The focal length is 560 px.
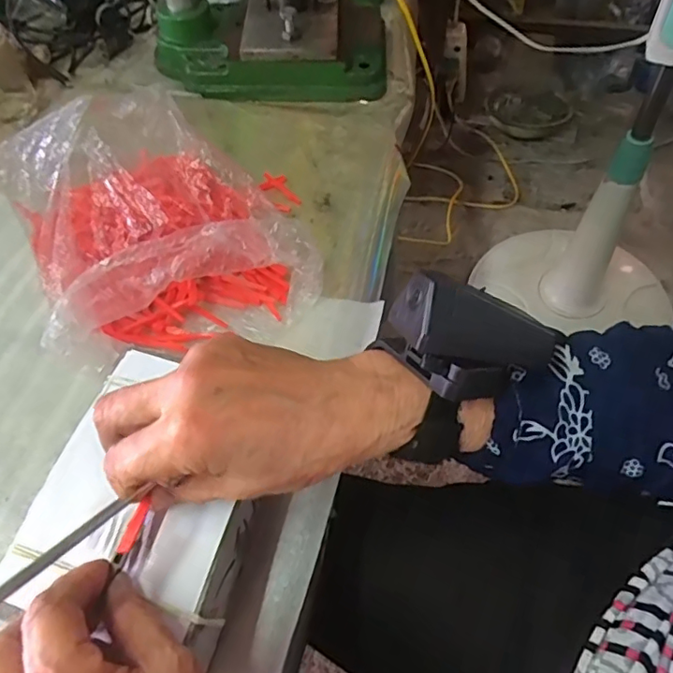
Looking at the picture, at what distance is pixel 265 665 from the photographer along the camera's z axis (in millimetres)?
291

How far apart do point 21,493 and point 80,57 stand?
0.514m

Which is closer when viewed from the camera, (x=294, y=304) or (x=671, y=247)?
(x=294, y=304)

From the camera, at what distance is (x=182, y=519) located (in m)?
0.275

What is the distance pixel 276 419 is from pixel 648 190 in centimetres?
135.9

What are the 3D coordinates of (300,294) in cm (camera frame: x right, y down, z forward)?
(-2.7, -3.2, 41.7)

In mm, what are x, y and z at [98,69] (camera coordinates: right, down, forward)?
(-274, -308, 637)

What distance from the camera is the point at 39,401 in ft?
1.244

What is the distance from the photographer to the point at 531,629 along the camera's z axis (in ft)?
1.095

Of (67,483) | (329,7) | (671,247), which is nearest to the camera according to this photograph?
(67,483)

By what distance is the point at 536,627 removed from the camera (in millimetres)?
333

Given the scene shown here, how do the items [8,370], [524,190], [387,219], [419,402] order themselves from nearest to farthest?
[419,402], [8,370], [387,219], [524,190]

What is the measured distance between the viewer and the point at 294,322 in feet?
1.354

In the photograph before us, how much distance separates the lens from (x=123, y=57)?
652 mm

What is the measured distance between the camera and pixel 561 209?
1.320 meters

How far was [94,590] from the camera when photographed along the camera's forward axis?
23.6 cm

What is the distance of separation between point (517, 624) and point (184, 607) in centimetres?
20.0

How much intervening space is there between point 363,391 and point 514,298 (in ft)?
2.940

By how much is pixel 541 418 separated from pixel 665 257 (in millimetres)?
1083

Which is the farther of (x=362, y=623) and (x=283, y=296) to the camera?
(x=283, y=296)

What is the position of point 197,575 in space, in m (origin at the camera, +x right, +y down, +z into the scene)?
(-0.065, 0.111, 0.264)

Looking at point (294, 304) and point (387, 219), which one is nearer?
point (294, 304)

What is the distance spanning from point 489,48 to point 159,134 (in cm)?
149.4
